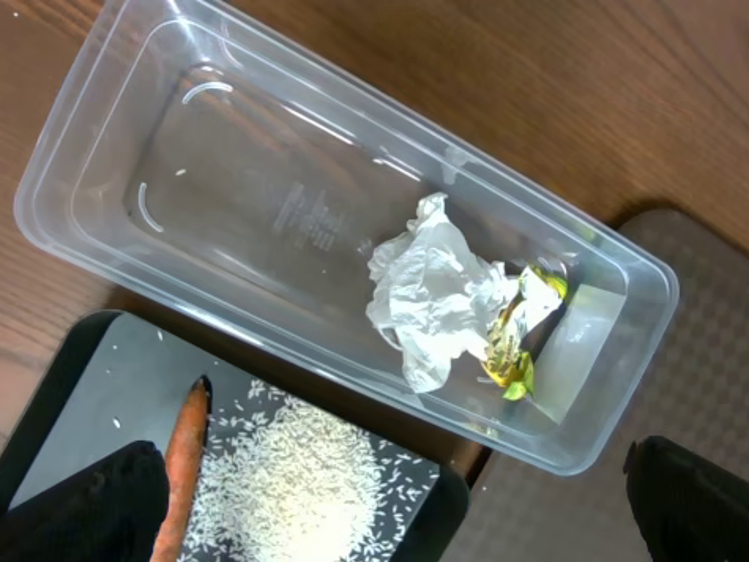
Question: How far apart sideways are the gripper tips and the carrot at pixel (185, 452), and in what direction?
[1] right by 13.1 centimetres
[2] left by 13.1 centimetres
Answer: 2

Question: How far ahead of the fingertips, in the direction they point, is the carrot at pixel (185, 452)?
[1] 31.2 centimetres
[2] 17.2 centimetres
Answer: 2

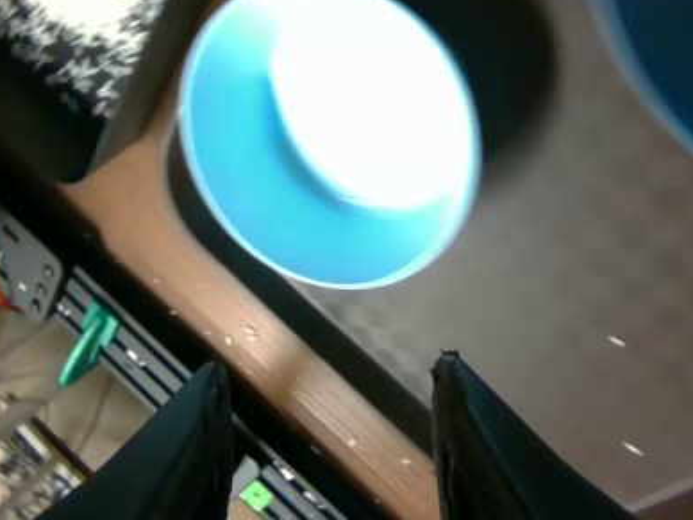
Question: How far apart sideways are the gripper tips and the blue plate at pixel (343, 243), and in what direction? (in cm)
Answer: Right by 1.0 centimetres.

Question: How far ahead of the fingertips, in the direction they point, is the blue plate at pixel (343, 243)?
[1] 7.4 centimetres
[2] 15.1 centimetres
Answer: 2

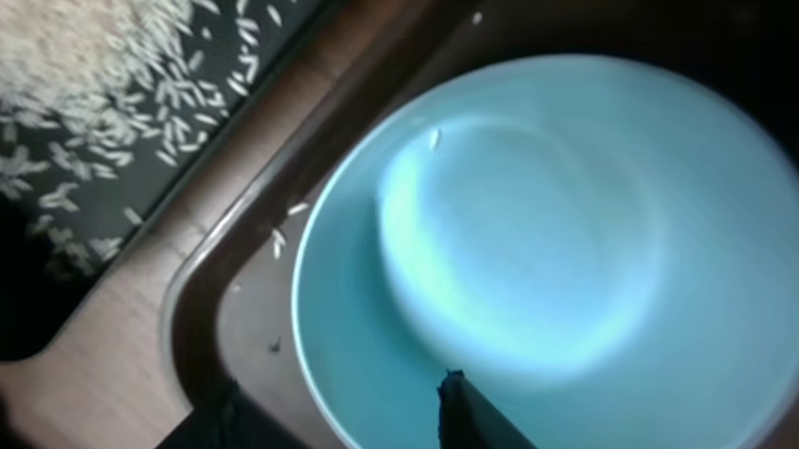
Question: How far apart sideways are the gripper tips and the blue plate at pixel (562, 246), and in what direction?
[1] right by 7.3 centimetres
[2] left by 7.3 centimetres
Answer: 1

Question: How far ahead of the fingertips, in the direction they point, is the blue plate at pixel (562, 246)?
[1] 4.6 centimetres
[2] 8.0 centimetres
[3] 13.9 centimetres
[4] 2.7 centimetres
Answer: 2

